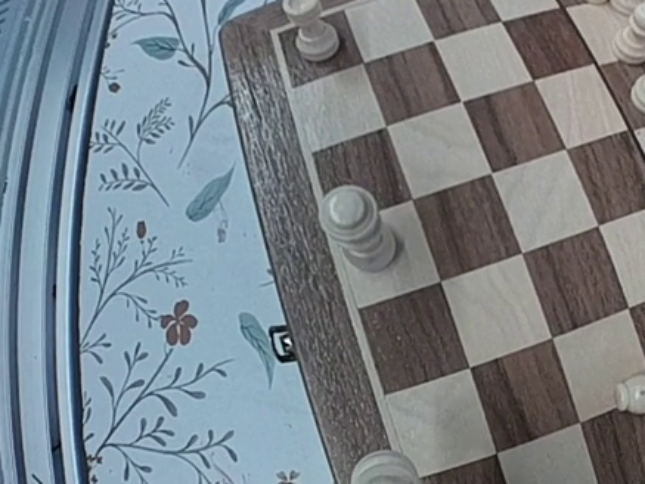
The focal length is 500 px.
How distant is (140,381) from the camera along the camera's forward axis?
0.209 metres

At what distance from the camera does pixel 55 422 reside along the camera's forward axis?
0.215 m

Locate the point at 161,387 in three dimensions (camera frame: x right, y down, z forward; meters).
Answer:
(-0.071, 0.062, 0.206)

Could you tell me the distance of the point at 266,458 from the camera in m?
0.189

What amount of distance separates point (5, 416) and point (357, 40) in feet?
0.836

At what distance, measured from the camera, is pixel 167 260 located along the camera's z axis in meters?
0.219

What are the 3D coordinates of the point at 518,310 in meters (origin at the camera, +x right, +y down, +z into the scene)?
(0.065, 0.023, 0.156)

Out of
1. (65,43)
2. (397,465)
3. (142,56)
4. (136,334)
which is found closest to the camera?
(397,465)

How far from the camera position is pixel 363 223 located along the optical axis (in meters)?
0.130

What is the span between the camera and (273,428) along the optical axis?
191 millimetres

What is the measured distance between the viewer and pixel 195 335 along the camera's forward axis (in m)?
0.208

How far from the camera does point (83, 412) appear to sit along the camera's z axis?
0.212m

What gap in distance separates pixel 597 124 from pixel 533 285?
67 millimetres

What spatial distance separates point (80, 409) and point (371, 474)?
0.175m

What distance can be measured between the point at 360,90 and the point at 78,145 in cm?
15.8

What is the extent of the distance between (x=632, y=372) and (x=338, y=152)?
13.1 cm

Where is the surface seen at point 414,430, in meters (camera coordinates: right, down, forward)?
(0.029, 0.062, 0.156)

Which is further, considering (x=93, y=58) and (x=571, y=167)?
(x=93, y=58)

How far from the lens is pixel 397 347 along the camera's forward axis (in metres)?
0.163

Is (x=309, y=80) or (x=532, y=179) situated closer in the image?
(x=532, y=179)

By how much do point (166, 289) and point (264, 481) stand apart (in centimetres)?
9.2

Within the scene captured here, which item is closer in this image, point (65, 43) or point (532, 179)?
point (532, 179)

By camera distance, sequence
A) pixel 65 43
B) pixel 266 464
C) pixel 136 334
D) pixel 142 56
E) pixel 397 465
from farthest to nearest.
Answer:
1. pixel 65 43
2. pixel 142 56
3. pixel 136 334
4. pixel 266 464
5. pixel 397 465
